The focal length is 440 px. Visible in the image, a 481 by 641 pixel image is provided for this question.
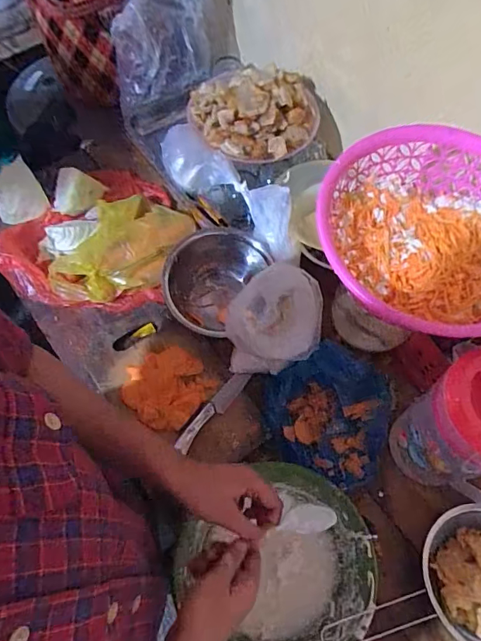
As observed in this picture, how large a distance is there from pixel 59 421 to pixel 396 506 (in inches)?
19.90

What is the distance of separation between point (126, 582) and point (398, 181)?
1.759ft

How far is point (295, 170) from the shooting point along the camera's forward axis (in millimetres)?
794

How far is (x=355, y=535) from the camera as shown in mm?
529

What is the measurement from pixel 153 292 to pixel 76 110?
1.866 feet

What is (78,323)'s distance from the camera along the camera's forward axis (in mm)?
739

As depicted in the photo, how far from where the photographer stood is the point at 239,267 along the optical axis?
729 millimetres

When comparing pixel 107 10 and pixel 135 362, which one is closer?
pixel 135 362

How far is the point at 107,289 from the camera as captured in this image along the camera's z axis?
0.75m

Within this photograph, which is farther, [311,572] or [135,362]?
[135,362]

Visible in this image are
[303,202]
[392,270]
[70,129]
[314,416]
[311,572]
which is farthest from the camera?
[70,129]

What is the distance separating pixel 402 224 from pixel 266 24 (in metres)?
0.58

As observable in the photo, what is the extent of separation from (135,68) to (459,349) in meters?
0.80

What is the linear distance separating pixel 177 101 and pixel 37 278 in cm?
47.8

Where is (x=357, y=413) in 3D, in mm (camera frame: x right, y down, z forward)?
(169, 135, 621)

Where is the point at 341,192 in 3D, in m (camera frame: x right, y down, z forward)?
(0.120, -0.149, 0.535)

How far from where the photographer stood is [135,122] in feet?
3.04

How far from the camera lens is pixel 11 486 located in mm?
241

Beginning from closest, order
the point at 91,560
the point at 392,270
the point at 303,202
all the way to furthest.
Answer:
the point at 91,560
the point at 392,270
the point at 303,202

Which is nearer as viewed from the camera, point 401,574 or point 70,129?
point 401,574

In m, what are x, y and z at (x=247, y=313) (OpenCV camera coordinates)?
(0.009, -0.007, 0.579)

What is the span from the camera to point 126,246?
0.75m

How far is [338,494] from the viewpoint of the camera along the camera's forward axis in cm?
54.5
